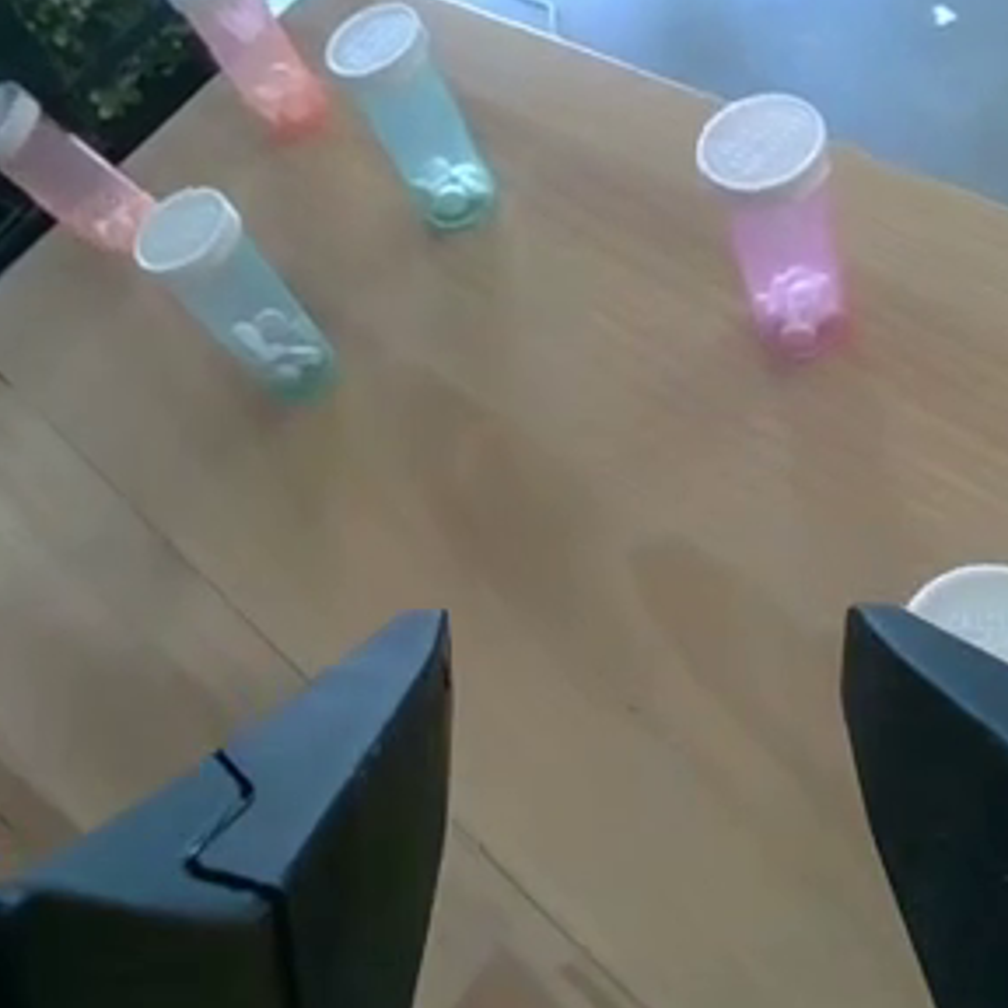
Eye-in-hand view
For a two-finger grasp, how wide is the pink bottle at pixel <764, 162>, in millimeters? ~21 millimeters
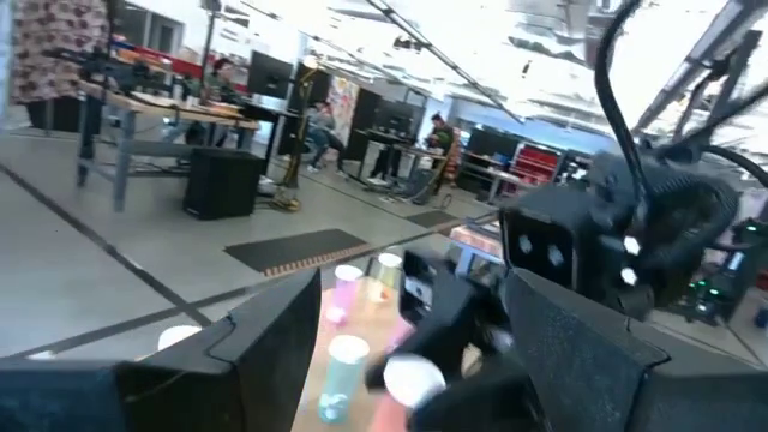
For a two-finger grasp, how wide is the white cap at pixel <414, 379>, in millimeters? ~25 millimeters
